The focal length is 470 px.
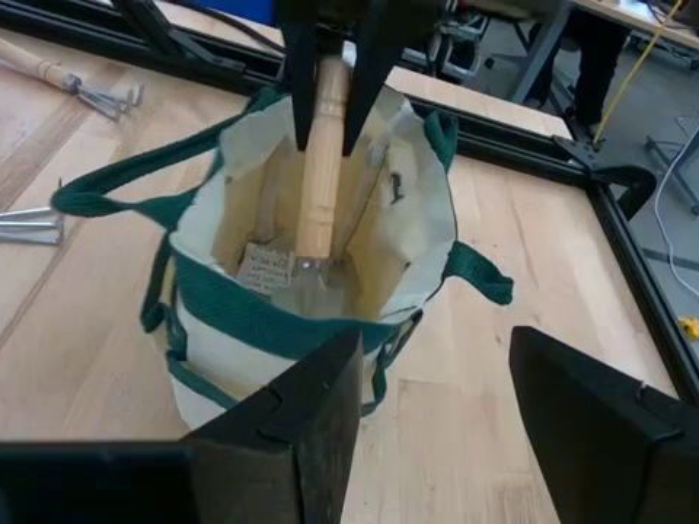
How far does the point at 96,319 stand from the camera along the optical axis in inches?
11.89

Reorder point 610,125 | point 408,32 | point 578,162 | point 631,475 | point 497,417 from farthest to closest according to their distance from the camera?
1. point 610,125
2. point 578,162
3. point 497,417
4. point 408,32
5. point 631,475

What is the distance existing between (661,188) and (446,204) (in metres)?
2.906

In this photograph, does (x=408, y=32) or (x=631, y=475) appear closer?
(x=631, y=475)

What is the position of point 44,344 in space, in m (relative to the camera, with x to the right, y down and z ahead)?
(-0.175, 0.047, 0.284)

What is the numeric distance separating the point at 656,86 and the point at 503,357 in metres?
4.258

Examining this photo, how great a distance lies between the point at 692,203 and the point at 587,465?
307.6 centimetres

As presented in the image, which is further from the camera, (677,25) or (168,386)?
(677,25)

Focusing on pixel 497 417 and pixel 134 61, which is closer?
pixel 497 417

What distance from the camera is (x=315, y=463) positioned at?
2.62 inches

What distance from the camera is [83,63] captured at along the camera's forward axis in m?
0.476

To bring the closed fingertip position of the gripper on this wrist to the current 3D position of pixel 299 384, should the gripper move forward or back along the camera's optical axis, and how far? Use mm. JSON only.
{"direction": "back", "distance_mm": 33}

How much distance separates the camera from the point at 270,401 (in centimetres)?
6.9

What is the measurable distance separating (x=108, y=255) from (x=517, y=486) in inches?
12.33

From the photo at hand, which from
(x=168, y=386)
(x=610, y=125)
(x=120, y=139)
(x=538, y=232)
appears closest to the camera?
(x=168, y=386)

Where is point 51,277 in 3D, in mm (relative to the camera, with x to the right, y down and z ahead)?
(-188, 10, 314)

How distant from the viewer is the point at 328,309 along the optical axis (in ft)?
1.077

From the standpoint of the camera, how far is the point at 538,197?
52.7 centimetres

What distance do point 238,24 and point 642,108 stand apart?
138.32 inches

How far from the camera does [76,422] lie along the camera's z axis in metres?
0.260

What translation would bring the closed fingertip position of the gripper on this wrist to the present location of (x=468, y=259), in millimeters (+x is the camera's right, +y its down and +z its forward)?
(34, -20, 101)

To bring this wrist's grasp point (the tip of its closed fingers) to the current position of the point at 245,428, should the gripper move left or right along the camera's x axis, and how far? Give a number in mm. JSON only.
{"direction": "left", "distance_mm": 33}

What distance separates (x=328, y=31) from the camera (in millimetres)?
208

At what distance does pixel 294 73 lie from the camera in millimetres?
206

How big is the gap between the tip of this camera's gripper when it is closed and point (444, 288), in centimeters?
29.3

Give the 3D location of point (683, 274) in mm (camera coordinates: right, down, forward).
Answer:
(1525, 57, 2011)

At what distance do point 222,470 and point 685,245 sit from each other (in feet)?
8.963
